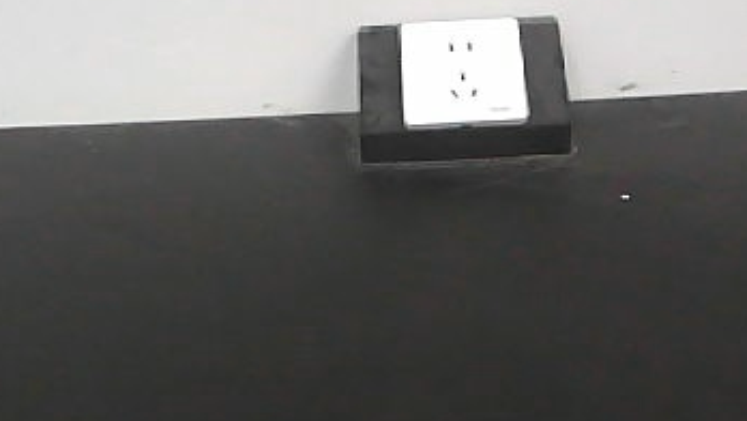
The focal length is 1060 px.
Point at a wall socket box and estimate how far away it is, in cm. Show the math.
Pixel: (451, 89)
Opposite edges: (362, 95), (566, 85)
Size in pixels = sqrt((566 - 362)^2 + (95 - 85)^2) = 204 px
True size: about 14.4 cm
Depth = focal length * true size / size in pixels = 1060 * 14.4 / 204 = 74.8 cm
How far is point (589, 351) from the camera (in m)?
0.557
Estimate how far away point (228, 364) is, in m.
0.563
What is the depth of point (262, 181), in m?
0.731
